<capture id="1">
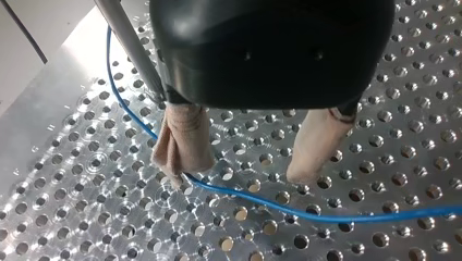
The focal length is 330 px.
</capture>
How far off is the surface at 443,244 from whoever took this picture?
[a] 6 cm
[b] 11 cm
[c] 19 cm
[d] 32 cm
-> [c]
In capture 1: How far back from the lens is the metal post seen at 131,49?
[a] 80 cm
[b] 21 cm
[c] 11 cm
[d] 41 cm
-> [b]
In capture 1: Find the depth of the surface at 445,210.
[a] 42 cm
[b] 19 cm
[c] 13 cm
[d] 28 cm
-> [b]
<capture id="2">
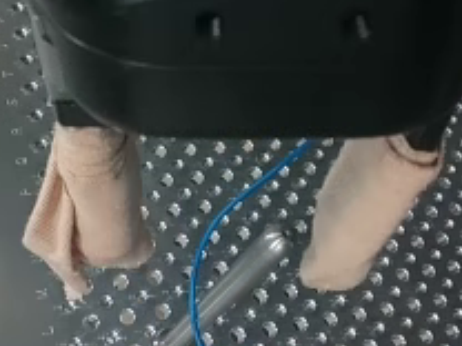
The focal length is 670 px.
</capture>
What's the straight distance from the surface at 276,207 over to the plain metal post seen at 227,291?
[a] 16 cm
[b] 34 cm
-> [a]
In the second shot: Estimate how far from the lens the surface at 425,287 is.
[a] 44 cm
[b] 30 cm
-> [a]
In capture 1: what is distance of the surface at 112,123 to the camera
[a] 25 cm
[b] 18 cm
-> [a]
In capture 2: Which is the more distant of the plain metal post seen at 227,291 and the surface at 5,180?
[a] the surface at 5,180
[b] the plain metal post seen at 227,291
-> [a]
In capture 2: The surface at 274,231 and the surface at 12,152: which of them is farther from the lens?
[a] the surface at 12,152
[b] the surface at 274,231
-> [a]
